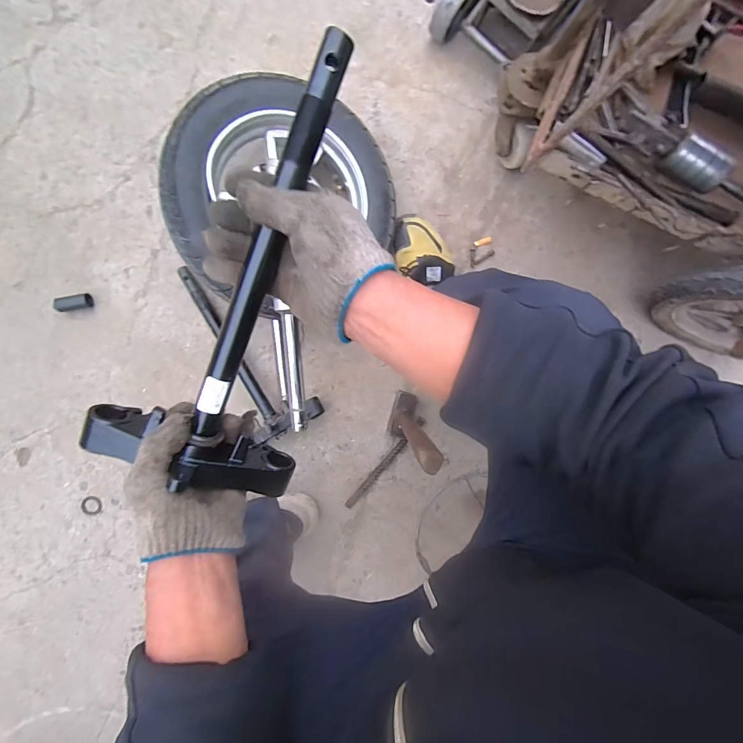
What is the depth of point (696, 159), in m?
0.53
